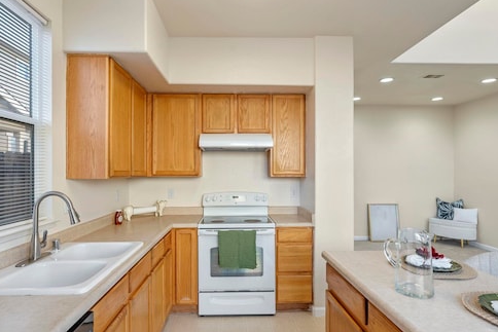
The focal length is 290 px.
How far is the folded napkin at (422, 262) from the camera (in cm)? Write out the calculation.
Endpoints: (405, 259), (452, 264)
True span: about 17.7 cm
Span in pixels = sqrt((452 - 405)^2 + (264 - 259)^2) = 47 px
Distance = focal length * true span / span in pixels = 290 * 17.7 / 47 = 109.2 cm
